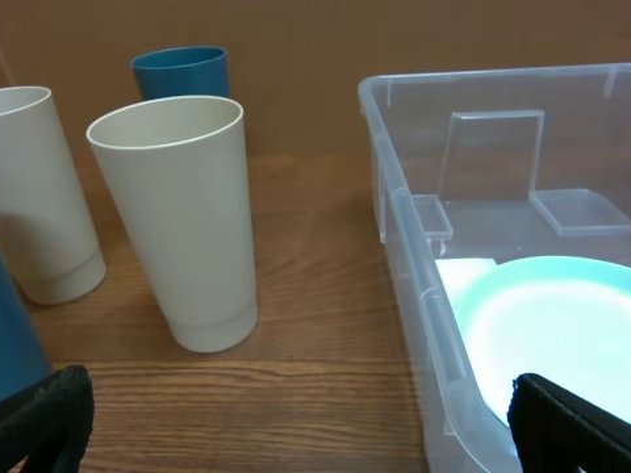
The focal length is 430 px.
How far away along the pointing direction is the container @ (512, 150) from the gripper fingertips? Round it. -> Roughly 36 cm.
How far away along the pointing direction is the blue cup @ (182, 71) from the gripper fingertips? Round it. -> Roughly 32 cm.
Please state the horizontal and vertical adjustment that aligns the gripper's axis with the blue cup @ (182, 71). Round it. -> To line the gripper up with the blue cup @ (182, 71) in its own frame, it should move 11 cm to the left and 4 cm up.
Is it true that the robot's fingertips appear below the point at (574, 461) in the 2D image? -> No.
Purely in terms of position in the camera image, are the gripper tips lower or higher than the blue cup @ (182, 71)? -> In the camera image, the gripper tips appear lower than the blue cup @ (182, 71).
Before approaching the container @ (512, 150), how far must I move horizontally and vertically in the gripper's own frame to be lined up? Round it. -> Go 21 cm to the right and 4 cm down.
